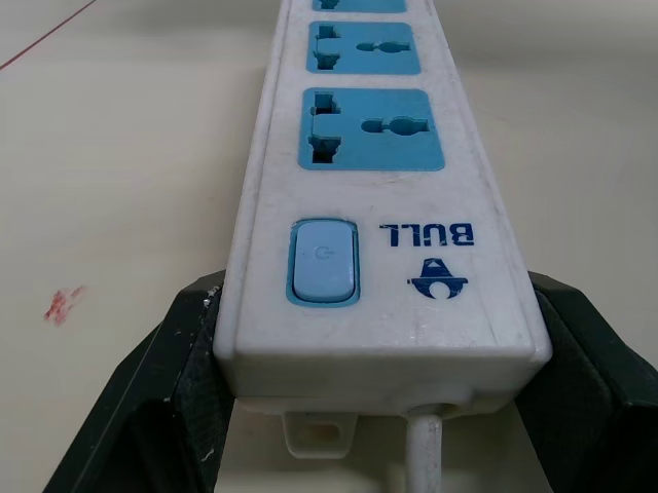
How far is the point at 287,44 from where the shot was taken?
0.123m

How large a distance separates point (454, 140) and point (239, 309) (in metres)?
0.064

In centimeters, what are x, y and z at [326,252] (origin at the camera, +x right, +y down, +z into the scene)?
(0.0, 0.1, 7.5)

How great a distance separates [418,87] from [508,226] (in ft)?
0.164

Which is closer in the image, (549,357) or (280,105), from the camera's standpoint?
(549,357)

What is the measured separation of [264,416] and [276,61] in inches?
3.81

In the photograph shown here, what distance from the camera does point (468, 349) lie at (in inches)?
2.56

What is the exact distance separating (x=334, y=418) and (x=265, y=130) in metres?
0.068

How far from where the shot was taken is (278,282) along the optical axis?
2.82 inches

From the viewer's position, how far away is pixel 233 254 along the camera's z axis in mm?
76

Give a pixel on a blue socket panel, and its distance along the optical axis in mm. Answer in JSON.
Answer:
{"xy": [372, 128], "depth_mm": 103}

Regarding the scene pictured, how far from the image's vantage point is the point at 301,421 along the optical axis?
7.9cm

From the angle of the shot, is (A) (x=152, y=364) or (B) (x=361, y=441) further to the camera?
(B) (x=361, y=441)

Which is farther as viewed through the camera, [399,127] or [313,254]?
[399,127]

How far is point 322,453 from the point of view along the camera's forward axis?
3.29 inches

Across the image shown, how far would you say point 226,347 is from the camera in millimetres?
66

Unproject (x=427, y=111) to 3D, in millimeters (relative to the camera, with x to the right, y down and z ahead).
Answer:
(25, -35, 102)

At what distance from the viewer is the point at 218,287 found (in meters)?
0.077
